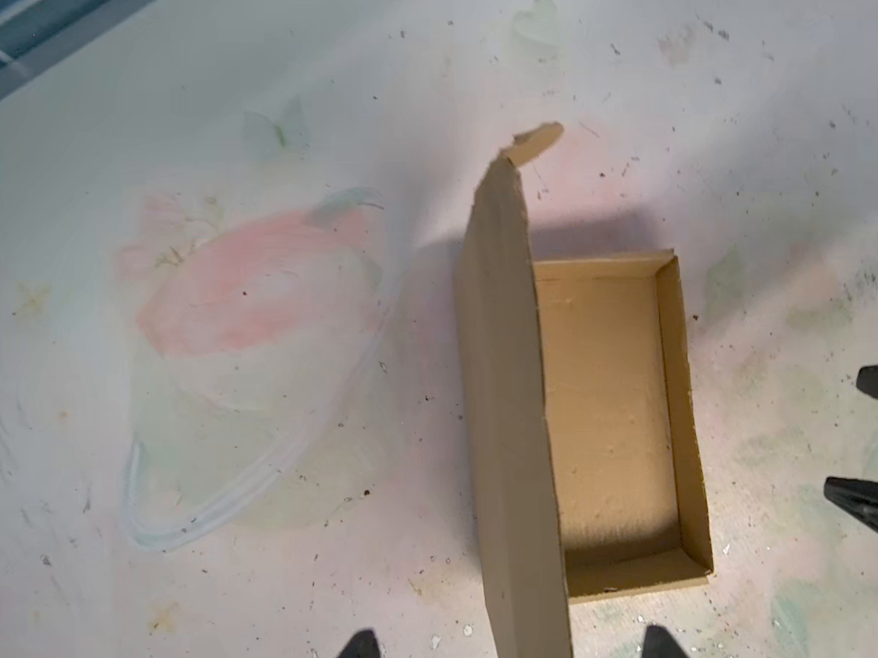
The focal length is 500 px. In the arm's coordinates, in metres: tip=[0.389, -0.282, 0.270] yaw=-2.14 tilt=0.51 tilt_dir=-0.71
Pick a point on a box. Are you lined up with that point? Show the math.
Box: pixel (586, 464)
Where the gripper would land: (473, 457)
Offset right in the picture: about 0.080 m
Offset up in the picture: about -0.007 m
Picture right, in the arm's axes = (cos(yaw), sin(yaw)) = (cos(-2.14), sin(-2.14)) = (-0.539, -0.842)
Picture up, in the arm's axes = (-sin(yaw), cos(yaw)) = (0.842, -0.539)
Move = offset right * picture right + offset up * picture up = 0.080 * (-0.539, -0.842) + (-0.007) * (0.842, -0.539) = (-0.049, -0.064) m
Target = tip + move = (0.389, -0.282) + (-0.049, -0.064) = (0.340, -0.346) m
Distance to move = sqrt((-0.049)^2 + (-0.064)^2) = 0.081 m
Lined up (within 0.02 m)? 0.081 >= 0.02, so no
